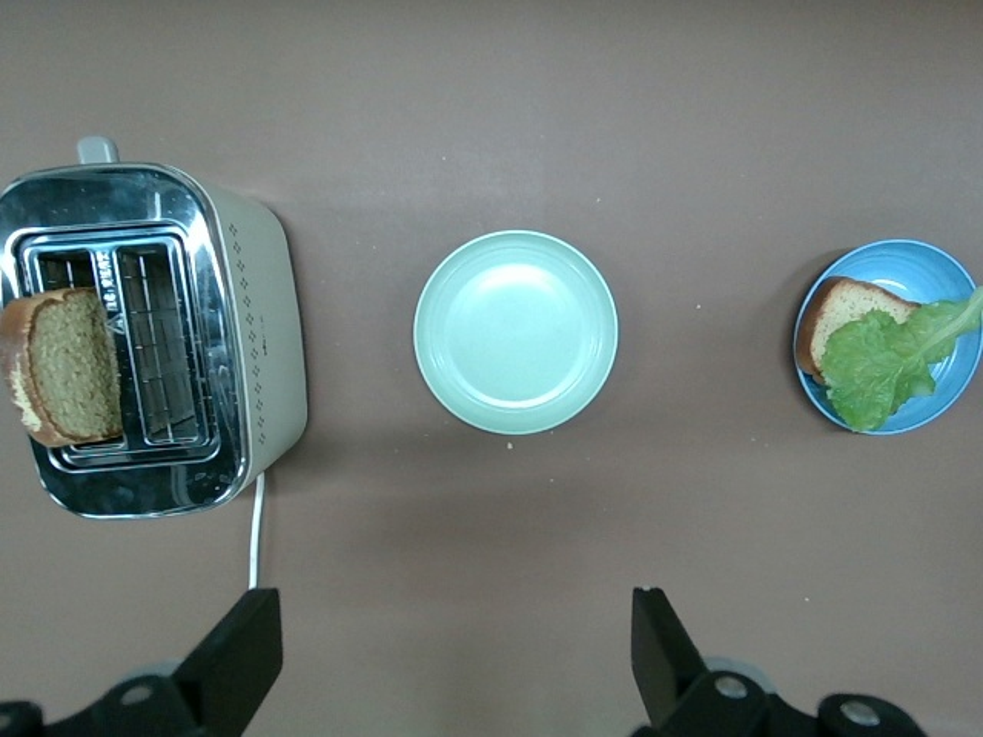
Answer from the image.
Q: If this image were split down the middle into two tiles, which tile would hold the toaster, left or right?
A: left
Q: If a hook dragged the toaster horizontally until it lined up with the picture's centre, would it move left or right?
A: right
